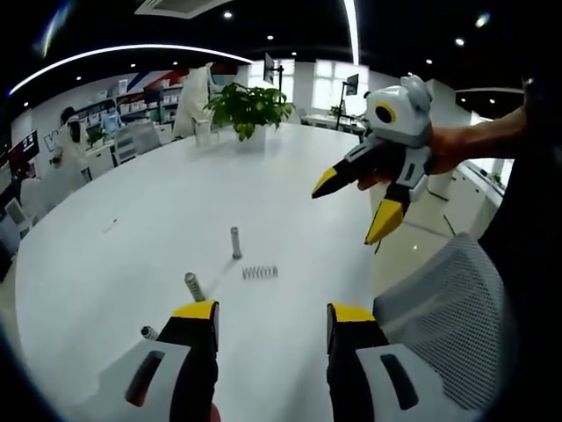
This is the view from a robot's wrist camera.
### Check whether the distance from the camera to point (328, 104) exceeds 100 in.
Yep

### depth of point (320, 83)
4.198 m

